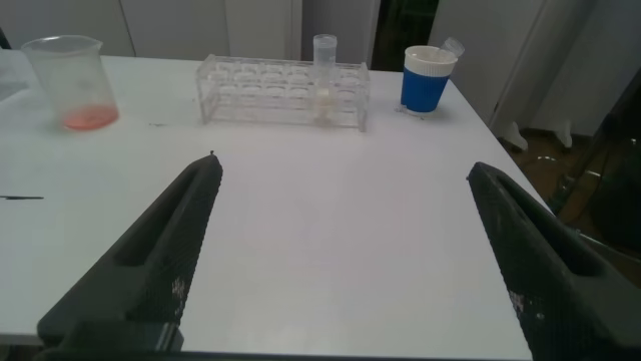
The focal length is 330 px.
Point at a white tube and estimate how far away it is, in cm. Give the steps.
Pixel: (324, 75)
Edges: (324, 125), (325, 34)
Size in the image = sqrt((325 - 324)^2 + (125 - 34)^2) = 91 px
Actual size: about 12.4 cm
Depth = focal length * actual size / size in the image = 330 * 12.4 / 91 = 45.0 cm
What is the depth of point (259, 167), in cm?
39.9
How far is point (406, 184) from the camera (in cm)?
38.9
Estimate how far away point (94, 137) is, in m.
0.431
